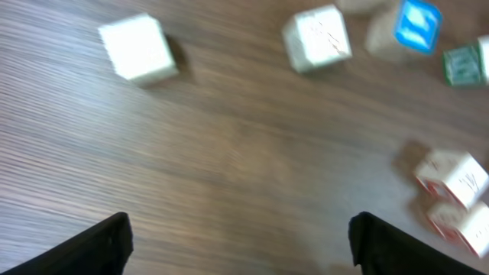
Q1. If the end effector should aim straight at the blue-faced cube seen at (405, 27), what in-plane move is needed?
(1) left by 11 cm and down by 7 cm
(2) right by 11 cm and down by 7 cm
(3) left by 11 cm and up by 7 cm
(4) right by 11 cm and up by 7 cm
A1. (4)

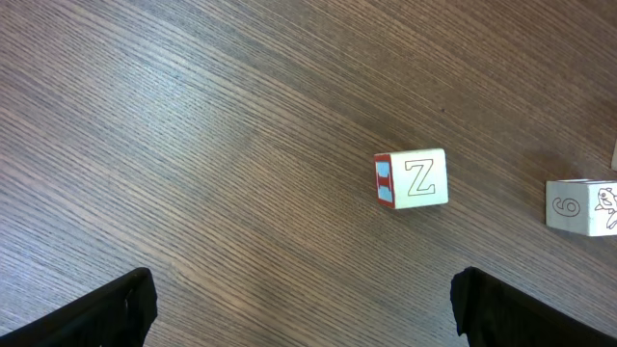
Q2. If the end effector should aim straight at the pale cube seen at (410, 170), what in-plane move is needed?
(1) left by 5 cm and up by 0 cm
(2) right by 5 cm and up by 0 cm
A2. (2)

